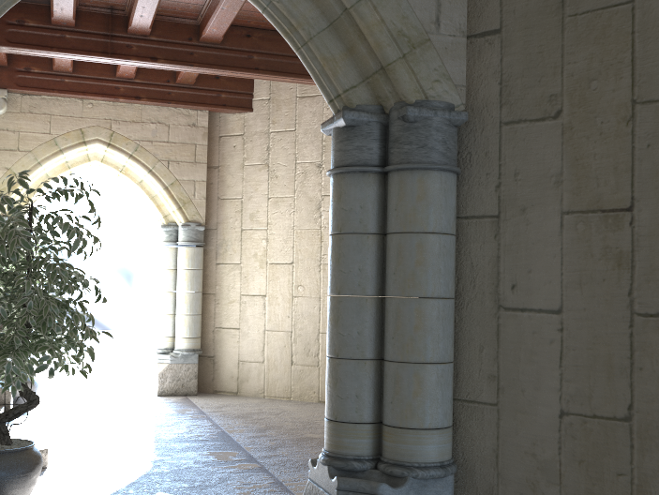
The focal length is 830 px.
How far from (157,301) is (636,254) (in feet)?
27.0

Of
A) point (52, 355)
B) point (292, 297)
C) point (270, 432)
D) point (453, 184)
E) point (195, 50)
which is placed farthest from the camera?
point (292, 297)

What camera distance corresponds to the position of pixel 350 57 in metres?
3.09

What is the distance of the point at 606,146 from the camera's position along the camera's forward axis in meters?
2.74

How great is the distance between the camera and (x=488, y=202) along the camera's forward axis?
3.04 meters

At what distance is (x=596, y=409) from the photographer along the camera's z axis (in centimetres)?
271

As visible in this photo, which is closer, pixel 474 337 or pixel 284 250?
pixel 474 337

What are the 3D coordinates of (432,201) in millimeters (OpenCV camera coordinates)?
(369, -166, 2969)

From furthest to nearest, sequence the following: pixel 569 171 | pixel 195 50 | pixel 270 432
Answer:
pixel 195 50
pixel 270 432
pixel 569 171

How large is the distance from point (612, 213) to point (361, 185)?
89cm

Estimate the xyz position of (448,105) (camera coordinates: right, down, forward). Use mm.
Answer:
(432, -515, 3018)

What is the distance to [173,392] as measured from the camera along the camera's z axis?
8377 millimetres

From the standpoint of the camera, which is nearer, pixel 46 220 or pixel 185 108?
pixel 46 220

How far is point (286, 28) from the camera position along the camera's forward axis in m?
3.08

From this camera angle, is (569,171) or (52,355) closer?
(569,171)

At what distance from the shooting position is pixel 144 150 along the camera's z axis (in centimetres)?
843

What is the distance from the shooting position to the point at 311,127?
8326mm

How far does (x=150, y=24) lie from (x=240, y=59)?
85cm

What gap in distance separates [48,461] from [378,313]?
2927 mm

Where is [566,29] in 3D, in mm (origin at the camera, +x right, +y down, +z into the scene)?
(817, -750, 2869)

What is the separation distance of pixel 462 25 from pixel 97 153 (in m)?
6.06

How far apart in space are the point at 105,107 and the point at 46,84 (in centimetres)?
59

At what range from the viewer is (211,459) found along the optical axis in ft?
17.1
